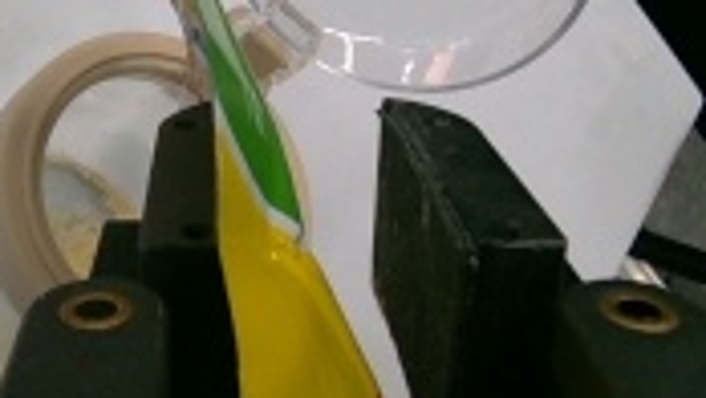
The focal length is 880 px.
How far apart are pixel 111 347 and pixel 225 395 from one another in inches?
0.76

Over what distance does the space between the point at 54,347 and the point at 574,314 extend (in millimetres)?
43

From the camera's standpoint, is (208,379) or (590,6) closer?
(208,379)

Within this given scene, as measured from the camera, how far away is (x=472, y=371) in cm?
8.4

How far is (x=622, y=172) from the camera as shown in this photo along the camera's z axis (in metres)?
0.468

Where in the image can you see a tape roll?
(46,180)

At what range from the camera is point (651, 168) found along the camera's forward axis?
484 millimetres

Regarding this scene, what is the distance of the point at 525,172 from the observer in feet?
1.387

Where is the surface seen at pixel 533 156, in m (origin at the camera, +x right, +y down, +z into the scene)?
(0.083, -0.020, 0.430)

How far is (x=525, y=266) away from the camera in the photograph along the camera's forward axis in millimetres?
80

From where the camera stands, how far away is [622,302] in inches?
3.12

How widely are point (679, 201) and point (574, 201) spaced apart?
4.412 feet

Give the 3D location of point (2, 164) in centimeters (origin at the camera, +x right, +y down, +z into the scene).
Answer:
(-7.4, -0.7, 17.7)

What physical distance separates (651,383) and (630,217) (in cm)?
41.0

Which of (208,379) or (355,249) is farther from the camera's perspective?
(355,249)

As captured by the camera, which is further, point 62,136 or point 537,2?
point 62,136

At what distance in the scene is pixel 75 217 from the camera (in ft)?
0.915

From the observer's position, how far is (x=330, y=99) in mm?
361
